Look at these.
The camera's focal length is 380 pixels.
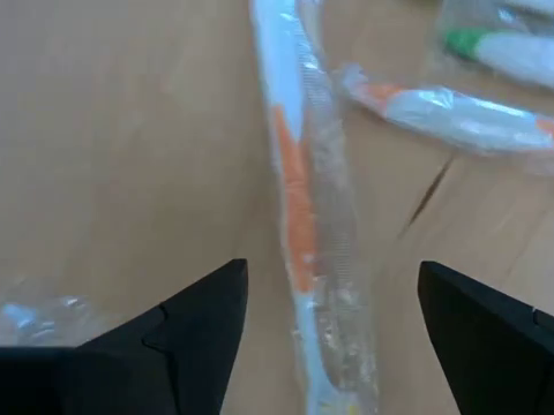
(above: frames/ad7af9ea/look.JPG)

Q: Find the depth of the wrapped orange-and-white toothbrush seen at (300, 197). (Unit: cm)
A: Somewhere near 12.5 centimeters.
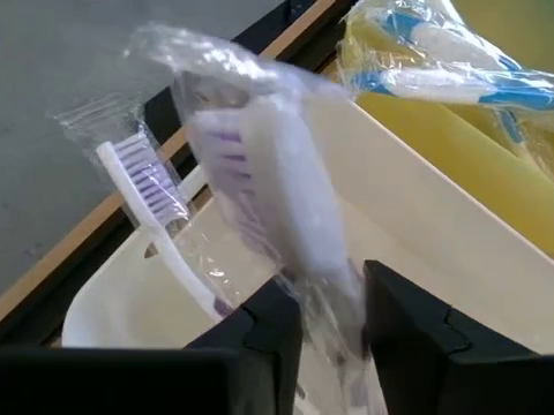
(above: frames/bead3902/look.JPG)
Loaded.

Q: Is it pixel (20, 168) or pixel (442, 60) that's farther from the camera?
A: Pixel (20, 168) is the more distant one.
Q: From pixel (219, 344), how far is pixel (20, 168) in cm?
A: About 126.2 centimeters apart.
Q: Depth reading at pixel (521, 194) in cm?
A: Looks like 18.0 centimeters.
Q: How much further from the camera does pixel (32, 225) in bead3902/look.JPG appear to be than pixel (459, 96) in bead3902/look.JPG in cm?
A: About 89.7 centimeters further away.
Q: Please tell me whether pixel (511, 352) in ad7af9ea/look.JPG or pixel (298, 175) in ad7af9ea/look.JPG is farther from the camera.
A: Pixel (298, 175) in ad7af9ea/look.JPG is the farther one.
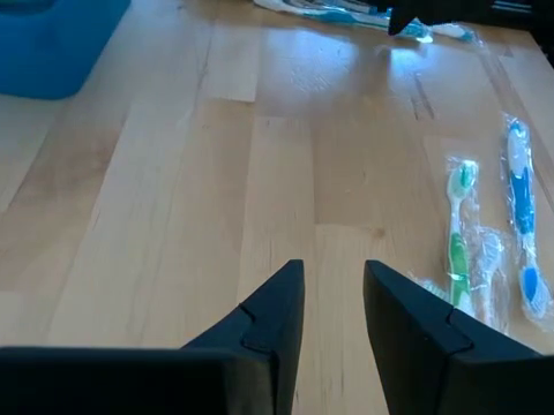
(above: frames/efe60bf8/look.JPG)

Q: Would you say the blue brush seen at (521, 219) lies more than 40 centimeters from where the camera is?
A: no
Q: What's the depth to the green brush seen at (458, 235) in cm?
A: 24.1 centimeters.
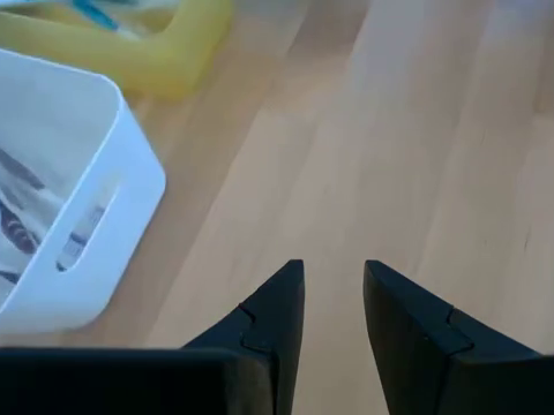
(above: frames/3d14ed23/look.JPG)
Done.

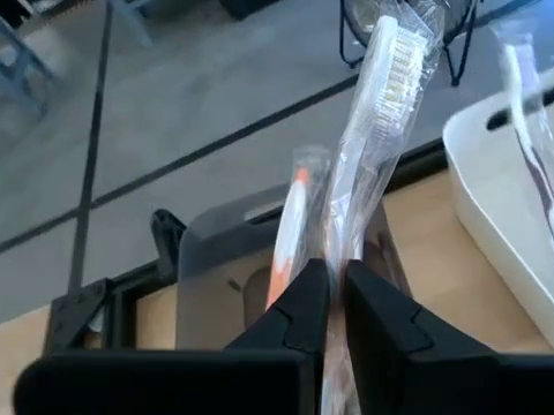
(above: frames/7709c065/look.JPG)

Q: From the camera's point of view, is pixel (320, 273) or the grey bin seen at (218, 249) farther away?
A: The grey bin seen at (218, 249) is more distant.
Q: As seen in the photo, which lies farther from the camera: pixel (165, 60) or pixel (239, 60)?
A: Pixel (165, 60) is more distant.
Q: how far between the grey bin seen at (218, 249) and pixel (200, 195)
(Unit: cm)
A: Looks like 135.0 centimeters.
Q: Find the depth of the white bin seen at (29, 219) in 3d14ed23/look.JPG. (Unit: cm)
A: Roughly 23.6 centimeters from the viewpoint.
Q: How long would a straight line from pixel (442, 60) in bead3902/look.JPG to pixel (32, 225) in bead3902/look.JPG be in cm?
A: Roughly 116.9 centimeters.
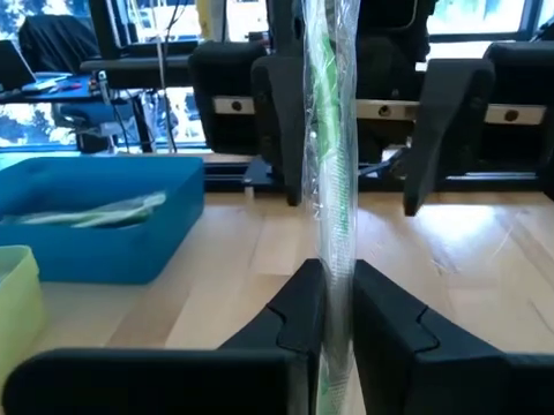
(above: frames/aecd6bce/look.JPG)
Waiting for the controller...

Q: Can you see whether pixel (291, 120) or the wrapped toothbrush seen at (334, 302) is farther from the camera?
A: It would be pixel (291, 120).
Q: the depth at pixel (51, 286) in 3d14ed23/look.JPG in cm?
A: Roughly 18.1 centimeters from the viewpoint.
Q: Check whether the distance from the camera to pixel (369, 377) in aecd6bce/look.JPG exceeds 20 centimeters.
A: no
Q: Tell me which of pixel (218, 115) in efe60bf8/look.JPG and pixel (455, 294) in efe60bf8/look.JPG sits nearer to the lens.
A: Pixel (455, 294) in efe60bf8/look.JPG is closer.
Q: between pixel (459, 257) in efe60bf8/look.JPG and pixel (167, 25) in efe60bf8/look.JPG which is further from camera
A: It would be pixel (167, 25) in efe60bf8/look.JPG.
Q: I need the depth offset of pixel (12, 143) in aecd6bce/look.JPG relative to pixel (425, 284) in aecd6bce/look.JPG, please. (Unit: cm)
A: Close to 310.3 centimeters.
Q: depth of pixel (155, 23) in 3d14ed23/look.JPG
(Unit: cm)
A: I'd estimate 30.1 centimeters.
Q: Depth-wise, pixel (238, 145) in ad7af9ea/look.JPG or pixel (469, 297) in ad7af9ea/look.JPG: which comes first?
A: Pixel (469, 297) in ad7af9ea/look.JPG is closer to the camera.
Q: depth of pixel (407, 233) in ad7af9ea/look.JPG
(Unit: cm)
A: It's roughly 13.0 centimeters from the lens.
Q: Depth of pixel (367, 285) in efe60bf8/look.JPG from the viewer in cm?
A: Looks like 9.8 centimeters.
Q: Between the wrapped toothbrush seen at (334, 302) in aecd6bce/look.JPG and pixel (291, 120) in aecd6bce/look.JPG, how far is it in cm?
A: 9.5 centimeters or so.
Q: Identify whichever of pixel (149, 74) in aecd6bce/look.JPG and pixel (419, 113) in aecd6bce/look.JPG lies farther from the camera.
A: My answer is pixel (149, 74) in aecd6bce/look.JPG.
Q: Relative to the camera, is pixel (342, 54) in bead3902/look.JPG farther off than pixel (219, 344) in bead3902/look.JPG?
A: yes
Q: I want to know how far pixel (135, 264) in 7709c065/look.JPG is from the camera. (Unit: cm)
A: Estimated at 155.3 centimeters.
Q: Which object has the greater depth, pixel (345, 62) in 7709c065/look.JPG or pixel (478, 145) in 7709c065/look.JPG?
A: The farther one is pixel (345, 62) in 7709c065/look.JPG.
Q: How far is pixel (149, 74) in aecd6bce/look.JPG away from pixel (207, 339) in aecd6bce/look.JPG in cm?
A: I get 76.1 centimeters.
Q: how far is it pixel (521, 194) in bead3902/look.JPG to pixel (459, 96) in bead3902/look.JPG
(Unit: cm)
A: It comes to 6.3 centimeters.
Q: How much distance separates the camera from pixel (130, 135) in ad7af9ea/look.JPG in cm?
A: About 12.1 centimeters.
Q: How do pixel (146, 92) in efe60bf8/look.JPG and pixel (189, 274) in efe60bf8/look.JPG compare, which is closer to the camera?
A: Pixel (189, 274) in efe60bf8/look.JPG is closer.
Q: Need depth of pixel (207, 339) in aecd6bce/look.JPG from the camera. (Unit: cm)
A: About 30.0 centimeters from the camera.
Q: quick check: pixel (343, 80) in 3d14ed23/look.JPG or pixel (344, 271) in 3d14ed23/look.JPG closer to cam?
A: Pixel (344, 271) in 3d14ed23/look.JPG is closer.
